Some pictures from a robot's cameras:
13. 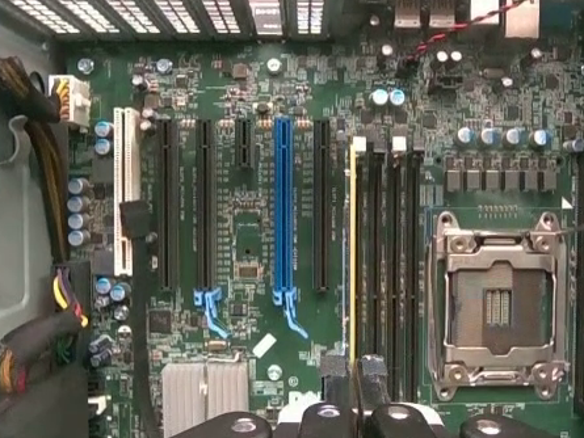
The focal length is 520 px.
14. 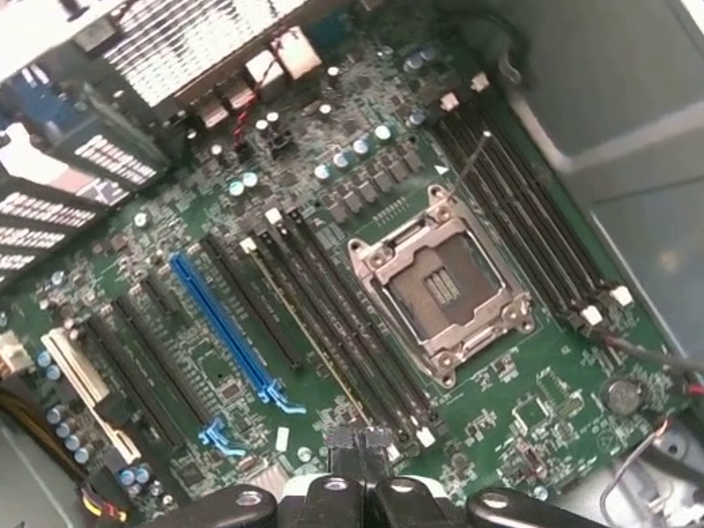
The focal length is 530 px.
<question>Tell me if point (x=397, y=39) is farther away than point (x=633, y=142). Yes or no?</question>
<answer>Yes</answer>
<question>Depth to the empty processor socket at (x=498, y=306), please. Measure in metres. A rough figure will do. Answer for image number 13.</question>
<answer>Somewhere near 0.27 metres.</answer>
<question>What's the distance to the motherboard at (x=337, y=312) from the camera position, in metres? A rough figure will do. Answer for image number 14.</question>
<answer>Estimated at 0.30 metres.</answer>
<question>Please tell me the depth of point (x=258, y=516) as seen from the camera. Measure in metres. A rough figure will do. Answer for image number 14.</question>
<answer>I'd estimate 0.09 metres.</answer>
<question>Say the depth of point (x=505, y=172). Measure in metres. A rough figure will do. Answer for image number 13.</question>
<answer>0.27 metres or so.</answer>
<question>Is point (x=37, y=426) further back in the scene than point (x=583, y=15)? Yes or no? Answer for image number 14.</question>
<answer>Yes</answer>
